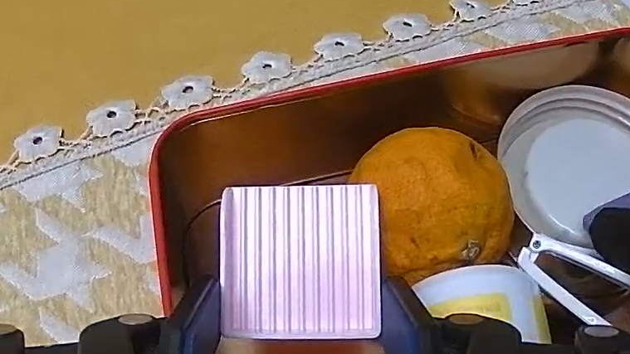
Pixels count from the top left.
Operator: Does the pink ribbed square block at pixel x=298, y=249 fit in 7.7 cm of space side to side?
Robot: Yep
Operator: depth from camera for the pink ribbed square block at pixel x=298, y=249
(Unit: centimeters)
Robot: 15.8 cm
